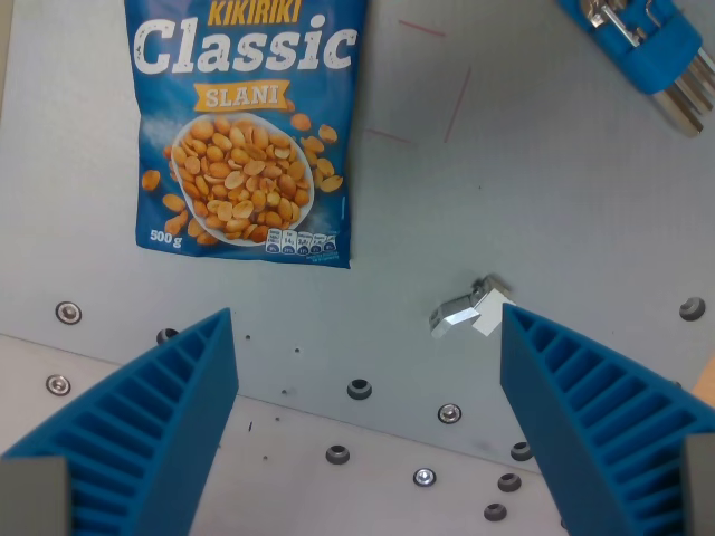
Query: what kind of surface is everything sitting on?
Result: A flat light grey surface with bolts and holes along one side.
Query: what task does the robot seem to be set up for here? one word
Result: Grasping
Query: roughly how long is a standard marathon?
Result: About 42.2 km
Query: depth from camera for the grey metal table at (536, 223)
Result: about 532 mm
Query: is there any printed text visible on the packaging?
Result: Yes, there is.
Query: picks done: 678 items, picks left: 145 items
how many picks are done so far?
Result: 678 items
